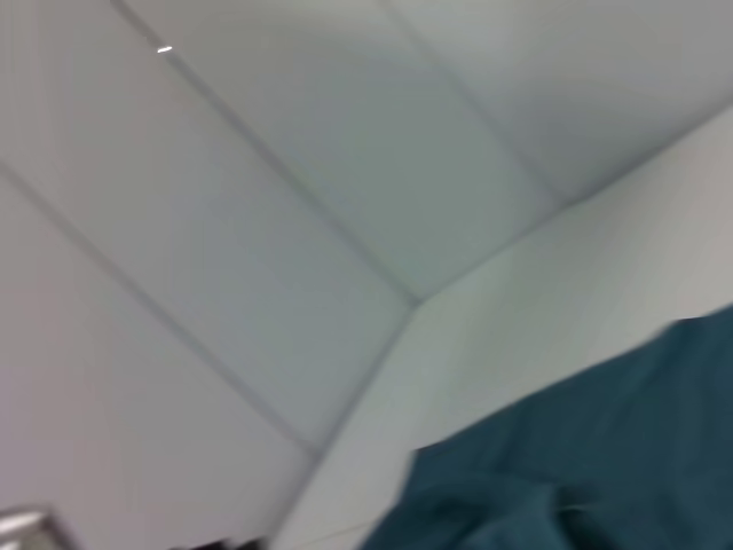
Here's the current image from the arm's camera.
1. How far back from the lens is the light tiled floor at (229,172)?
1227 mm.
2. Not the pixel distance, the real one: how far is the blue shirt at (597,460) from the light tiled floor at (229,172)?
856 mm.
3. what depth is the pale desk at (537,287) at
984 mm.
4. At what distance from the camera does the blue shirt at (597,460) appear?
571 mm.
5. What's the distance between the pale desk at (537,287) and the spot at (171,299)?
564 mm.
6. Please determine how far apart the spot at (176,437) and the spot at (467,76) are.
705 mm.
7. Judge whether the spot at (467,76) lies more than 2000 mm away from the camera. Write 1 for yes and 0 for no.
0
